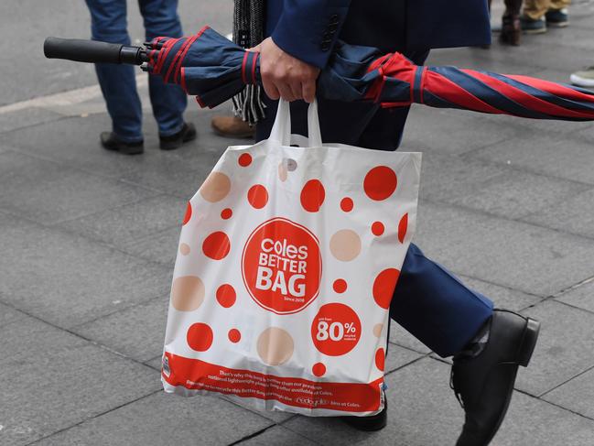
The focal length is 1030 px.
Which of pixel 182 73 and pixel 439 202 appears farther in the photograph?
pixel 439 202

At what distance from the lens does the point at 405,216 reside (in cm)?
259

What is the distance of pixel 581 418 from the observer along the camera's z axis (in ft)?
10.3

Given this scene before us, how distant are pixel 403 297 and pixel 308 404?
1.45 feet

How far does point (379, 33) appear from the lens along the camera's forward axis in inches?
106

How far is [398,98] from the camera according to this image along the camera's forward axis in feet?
8.32

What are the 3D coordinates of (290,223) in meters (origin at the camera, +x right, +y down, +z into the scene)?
(-0.02, 0.00, 2.57)

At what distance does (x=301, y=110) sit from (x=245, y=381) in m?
0.72

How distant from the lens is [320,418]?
3186 mm

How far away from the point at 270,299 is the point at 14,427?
1.05 meters

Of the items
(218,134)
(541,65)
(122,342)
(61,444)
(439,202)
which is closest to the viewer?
(61,444)

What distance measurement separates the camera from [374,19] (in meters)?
2.67

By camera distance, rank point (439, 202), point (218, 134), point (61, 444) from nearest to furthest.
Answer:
point (61, 444) < point (439, 202) < point (218, 134)

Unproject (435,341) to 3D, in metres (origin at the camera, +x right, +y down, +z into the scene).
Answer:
(0.39, 0.33, 2.90)

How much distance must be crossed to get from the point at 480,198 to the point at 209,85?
2.77 m

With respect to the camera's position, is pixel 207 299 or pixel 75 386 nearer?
pixel 207 299

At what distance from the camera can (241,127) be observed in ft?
20.3

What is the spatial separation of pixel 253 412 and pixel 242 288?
72 centimetres

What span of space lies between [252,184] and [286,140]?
0.14 meters

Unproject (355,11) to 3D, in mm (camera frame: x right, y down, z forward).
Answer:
(150, -541, 2641)

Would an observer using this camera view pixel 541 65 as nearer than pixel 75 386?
No

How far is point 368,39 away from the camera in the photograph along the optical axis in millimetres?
2686

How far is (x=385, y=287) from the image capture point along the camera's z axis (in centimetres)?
259
